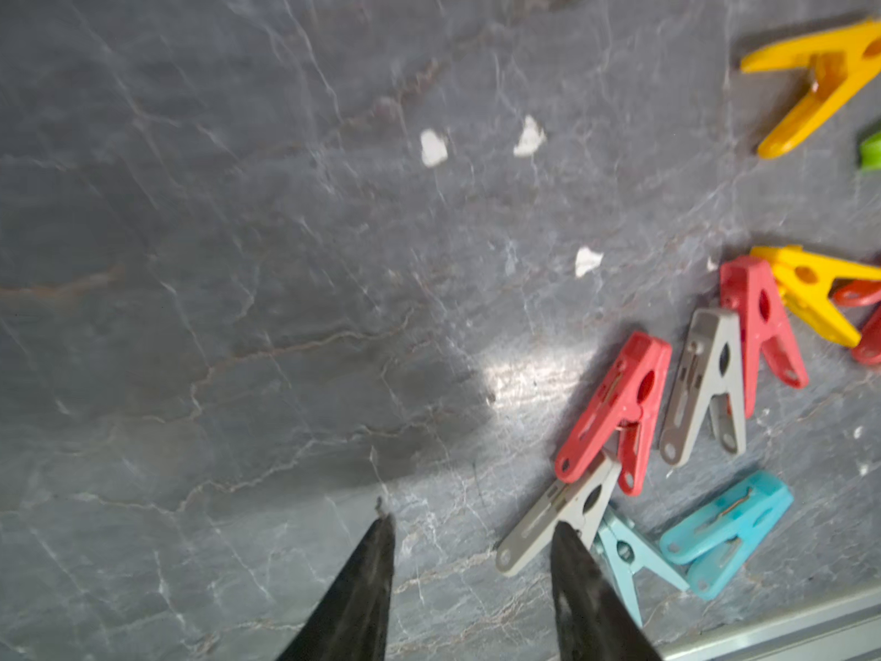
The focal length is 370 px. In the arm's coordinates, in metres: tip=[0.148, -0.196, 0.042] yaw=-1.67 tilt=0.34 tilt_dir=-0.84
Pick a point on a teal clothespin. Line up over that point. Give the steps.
Teal clothespin: pixel (714, 540)
Where the gripper would land: (445, 459)
Error right in the image: about 0.106 m
Error up in the image: about -0.042 m
Image right, in the arm's axes = (cos(yaw), sin(yaw)) = (cos(-1.67), sin(-1.67)) = (-0.099, -0.995)
Image up, in the arm's axes = (-sin(yaw), cos(yaw)) = (0.995, -0.099)
Move = error right * image right + error up * image up = 0.106 * (-0.099, -0.995) + (-0.042) * (0.995, -0.099) = (-0.052, -0.101) m
Target = tip + move = (0.148, -0.196) + (-0.052, -0.101) = (0.096, -0.297) m
Length of the move = sqrt((-0.052)^2 + (-0.101)^2) = 0.114 m
Lined up to begin with (within 0.02 m)? 0.114 >= 0.02, so no
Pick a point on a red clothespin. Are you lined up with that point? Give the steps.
Red clothespin: pixel (626, 402)
Where the gripper would land: (445, 459)
Error right in the image: about 0.059 m
Error up in the image: about 0.019 m
Image right, in the arm's axes = (cos(yaw), sin(yaw)) = (cos(-1.67), sin(-1.67)) = (-0.099, -0.995)
Image up, in the arm's axes = (-sin(yaw), cos(yaw)) = (0.995, -0.099)
Move = error right * image right + error up * image up = 0.059 * (-0.099, -0.995) + 0.019 * (0.995, -0.099) = (0.013, -0.061) m
Target = tip + move = (0.148, -0.196) + (0.013, -0.061) = (0.161, -0.257) m
Length of the move = sqrt(0.013^2 + (-0.061)^2) = 0.062 m
Lined up (within 0.02 m)? 0.062 >= 0.02, so no
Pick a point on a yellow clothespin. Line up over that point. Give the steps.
Yellow clothespin: pixel (806, 274)
Where the gripper would land: (445, 459)
Error right in the image: about 0.129 m
Error up in the image: about 0.058 m
Image right, in the arm's axes = (cos(yaw), sin(yaw)) = (cos(-1.67), sin(-1.67)) = (-0.099, -0.995)
Image up, in the arm's axes = (-sin(yaw), cos(yaw)) = (0.995, -0.099)
Move = error right * image right + error up * image up = 0.129 * (-0.099, -0.995) + 0.058 * (0.995, -0.099) = (0.045, -0.134) m
Target = tip + move = (0.148, -0.196) + (0.045, -0.134) = (0.193, -0.330) m
Length of the move = sqrt(0.045^2 + (-0.134)^2) = 0.141 m
Lined up to begin with (within 0.02 m)? 0.141 >= 0.02, so no
